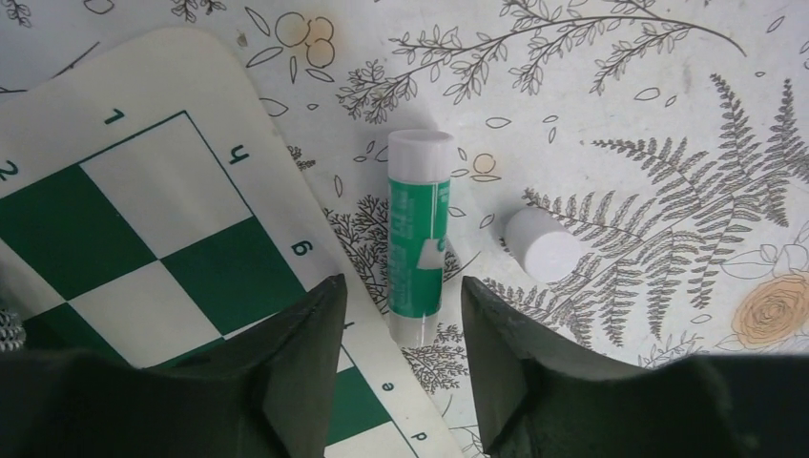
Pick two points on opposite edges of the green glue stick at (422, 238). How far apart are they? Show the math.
Actual size ≈ 1.8 cm
Edges: (389, 238), (446, 239)
Size in pixels = sqrt((446 - 389)^2 + (239 - 238)^2) = 57 px
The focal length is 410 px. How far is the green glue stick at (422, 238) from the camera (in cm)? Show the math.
Distance = focal length * actual size / size in pixels = 410 * 1.8 / 57 = 12.9 cm
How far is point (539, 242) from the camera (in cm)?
13.2
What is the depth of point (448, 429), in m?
0.193
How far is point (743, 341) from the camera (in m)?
0.191
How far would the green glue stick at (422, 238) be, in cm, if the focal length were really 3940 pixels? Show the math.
Distance = focal length * actual size / size in pixels = 3940 * 1.8 / 57 = 124.4 cm
